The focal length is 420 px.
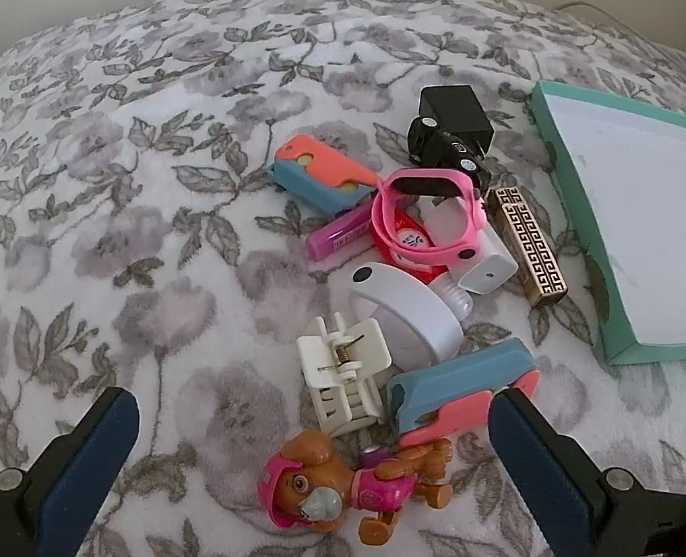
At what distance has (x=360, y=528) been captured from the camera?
0.133 meters

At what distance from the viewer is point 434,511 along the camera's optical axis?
0.169m

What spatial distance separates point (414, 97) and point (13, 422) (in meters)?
0.387

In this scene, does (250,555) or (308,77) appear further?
(308,77)

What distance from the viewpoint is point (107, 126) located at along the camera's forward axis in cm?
30.9

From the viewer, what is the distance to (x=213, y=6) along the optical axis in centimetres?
46.2

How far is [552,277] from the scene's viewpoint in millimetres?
217

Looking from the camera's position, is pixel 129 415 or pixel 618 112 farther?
pixel 618 112

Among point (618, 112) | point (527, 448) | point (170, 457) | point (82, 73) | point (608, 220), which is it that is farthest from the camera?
point (82, 73)

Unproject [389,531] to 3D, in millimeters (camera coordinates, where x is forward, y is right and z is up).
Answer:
(131, 18, -92)

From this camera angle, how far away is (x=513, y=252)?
0.237 m

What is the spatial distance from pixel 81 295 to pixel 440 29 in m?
0.434

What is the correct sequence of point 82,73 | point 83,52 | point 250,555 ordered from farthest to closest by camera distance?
point 83,52
point 82,73
point 250,555

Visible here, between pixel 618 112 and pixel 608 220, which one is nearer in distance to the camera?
pixel 608 220

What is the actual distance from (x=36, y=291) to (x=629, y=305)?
0.399 m

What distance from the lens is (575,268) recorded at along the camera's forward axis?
23.7 cm

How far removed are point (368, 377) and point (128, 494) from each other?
5.44 inches

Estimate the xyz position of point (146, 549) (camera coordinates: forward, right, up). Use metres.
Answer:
(0.156, -0.094, -0.136)

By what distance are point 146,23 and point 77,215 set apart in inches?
14.50

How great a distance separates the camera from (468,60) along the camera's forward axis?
36.1 cm

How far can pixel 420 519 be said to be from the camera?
168 mm

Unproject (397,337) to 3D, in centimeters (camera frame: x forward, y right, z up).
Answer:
(18.3, 2.5, -2.6)

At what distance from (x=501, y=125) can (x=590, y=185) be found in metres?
0.088
